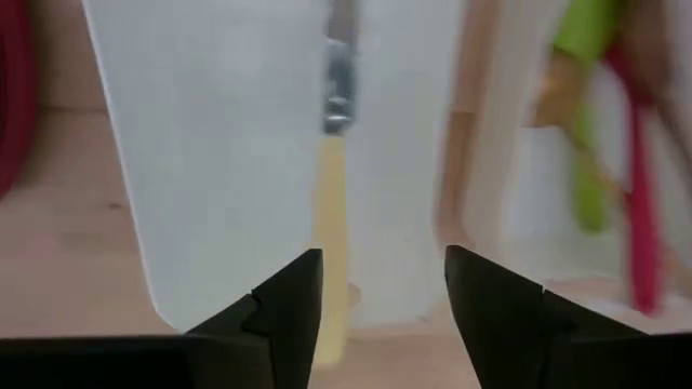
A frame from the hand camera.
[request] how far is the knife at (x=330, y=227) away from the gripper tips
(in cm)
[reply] Close to 13.5 cm.
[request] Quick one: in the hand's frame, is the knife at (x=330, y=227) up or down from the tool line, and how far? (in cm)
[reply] It's 4.6 cm down.
